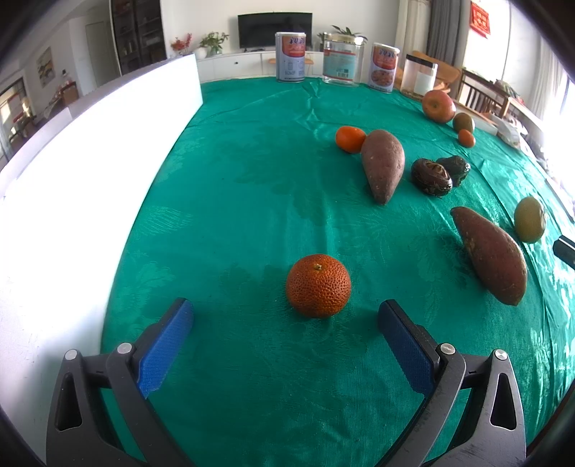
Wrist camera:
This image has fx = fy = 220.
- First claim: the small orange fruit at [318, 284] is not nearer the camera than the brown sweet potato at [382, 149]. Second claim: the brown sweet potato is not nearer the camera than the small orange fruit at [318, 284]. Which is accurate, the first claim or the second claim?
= the second claim
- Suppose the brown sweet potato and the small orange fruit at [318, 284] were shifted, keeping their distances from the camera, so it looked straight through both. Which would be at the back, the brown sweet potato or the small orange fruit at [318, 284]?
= the brown sweet potato
